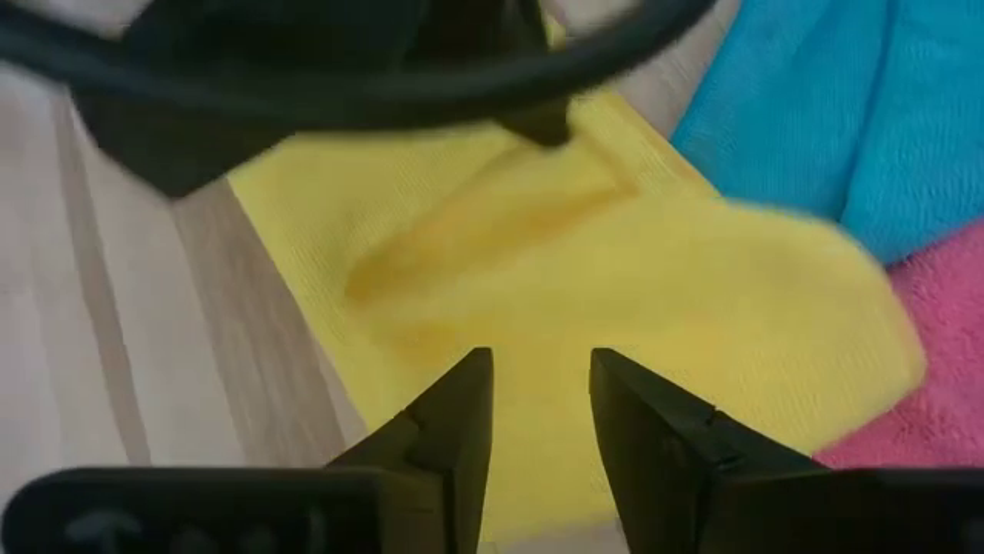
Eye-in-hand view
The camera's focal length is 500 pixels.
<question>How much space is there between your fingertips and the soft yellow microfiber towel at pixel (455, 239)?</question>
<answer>11cm</answer>
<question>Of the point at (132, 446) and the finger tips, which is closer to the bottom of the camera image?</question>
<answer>the point at (132, 446)</answer>
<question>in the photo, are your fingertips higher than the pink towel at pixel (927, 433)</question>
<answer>yes</answer>
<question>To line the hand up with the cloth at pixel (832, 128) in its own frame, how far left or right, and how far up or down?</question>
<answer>right 12cm, up 4cm</answer>
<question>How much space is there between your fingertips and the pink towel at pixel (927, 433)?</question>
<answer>14cm</answer>
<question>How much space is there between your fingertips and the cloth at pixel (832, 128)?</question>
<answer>16cm</answer>
